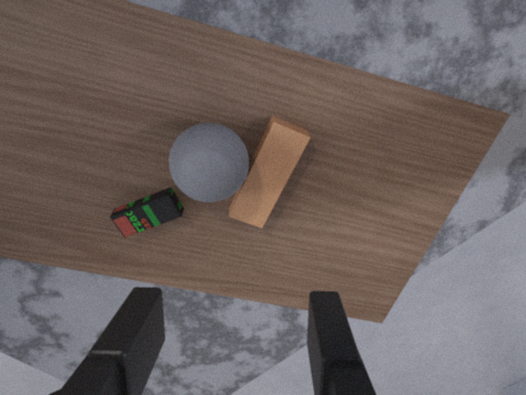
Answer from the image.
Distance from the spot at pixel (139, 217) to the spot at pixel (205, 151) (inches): 4
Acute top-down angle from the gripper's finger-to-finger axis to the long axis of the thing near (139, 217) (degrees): 22
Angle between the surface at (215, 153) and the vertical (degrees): 51
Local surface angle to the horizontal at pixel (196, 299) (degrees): 0
